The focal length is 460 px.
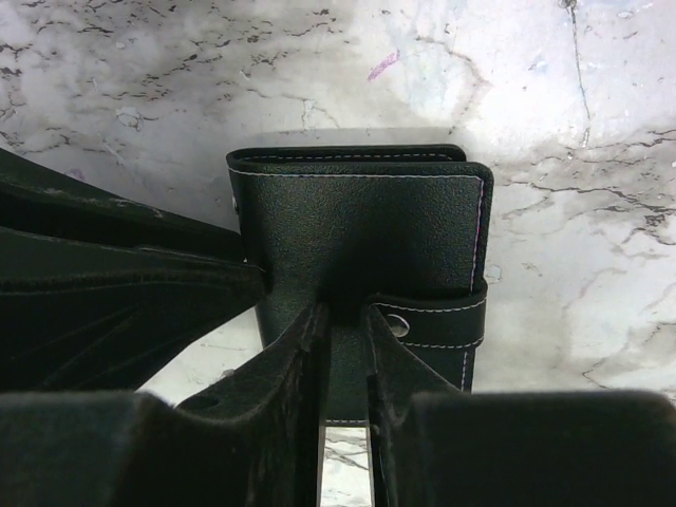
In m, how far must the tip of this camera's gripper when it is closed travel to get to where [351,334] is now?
0.010

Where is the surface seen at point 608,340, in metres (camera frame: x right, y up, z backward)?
(0.099, -0.032, -0.162)

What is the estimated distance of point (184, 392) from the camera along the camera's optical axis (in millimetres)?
213

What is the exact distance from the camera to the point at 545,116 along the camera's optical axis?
128 mm

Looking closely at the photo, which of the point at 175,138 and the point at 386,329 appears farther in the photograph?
the point at 175,138

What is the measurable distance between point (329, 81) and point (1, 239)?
0.292 ft

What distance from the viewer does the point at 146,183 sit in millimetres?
160

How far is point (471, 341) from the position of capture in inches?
5.74

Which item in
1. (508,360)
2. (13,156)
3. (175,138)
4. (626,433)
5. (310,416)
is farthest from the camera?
(508,360)

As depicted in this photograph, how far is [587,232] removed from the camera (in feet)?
0.468

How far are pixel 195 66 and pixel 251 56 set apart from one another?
0.058 feet

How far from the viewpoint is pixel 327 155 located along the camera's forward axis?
0.142 m

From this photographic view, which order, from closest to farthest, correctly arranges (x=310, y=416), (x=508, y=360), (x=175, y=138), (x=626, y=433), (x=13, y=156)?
(x=626, y=433) < (x=310, y=416) < (x=13, y=156) < (x=175, y=138) < (x=508, y=360)

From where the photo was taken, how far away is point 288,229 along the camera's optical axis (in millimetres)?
141

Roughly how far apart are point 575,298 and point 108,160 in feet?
0.548

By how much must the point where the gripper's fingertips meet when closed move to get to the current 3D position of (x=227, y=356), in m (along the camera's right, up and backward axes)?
(-0.049, -0.024, -0.048)

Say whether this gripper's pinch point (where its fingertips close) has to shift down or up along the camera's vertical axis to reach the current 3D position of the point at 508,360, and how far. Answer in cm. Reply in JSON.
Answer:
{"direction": "down", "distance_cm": 2.2}

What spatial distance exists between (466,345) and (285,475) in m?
0.092

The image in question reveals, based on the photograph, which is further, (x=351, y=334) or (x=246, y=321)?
(x=246, y=321)

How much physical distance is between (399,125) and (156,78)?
0.075 m

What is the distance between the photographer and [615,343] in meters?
0.162

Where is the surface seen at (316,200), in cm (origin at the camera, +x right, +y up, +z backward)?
(-0.6, 1.5, -13.4)

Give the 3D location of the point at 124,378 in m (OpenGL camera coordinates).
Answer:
(-0.061, -0.036, -0.134)

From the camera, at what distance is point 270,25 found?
128mm

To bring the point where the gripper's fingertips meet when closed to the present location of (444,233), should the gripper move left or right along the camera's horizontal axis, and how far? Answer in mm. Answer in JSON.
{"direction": "right", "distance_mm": 29}

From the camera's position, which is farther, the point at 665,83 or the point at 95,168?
the point at 95,168

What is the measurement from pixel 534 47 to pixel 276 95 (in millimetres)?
74
